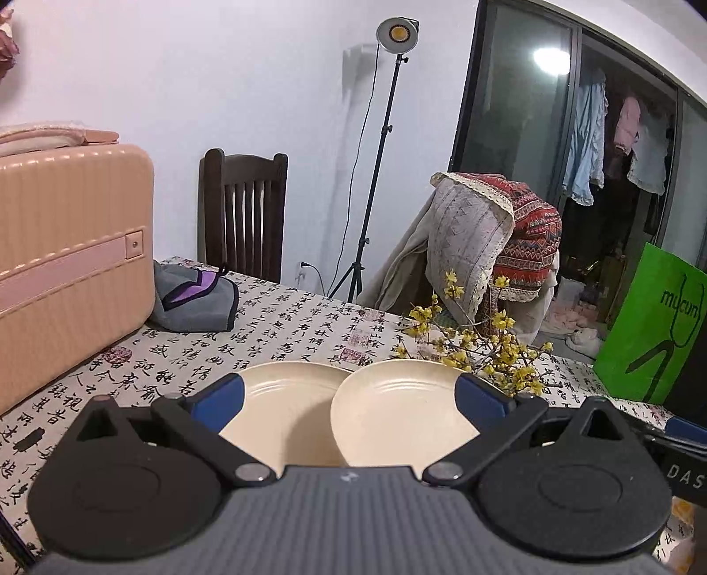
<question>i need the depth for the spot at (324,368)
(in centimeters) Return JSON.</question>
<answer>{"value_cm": 36.5}</answer>
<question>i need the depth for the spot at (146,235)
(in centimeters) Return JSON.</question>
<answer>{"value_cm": 33.8}</answer>
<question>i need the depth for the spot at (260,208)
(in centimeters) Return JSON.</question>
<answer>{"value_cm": 95.9}</answer>
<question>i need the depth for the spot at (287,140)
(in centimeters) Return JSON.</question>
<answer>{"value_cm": 106.0}</answer>
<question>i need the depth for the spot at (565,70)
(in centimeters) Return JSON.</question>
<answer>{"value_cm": 137.7}</answer>
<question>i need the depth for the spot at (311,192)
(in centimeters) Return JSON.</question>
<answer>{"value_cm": 147.0}</answer>
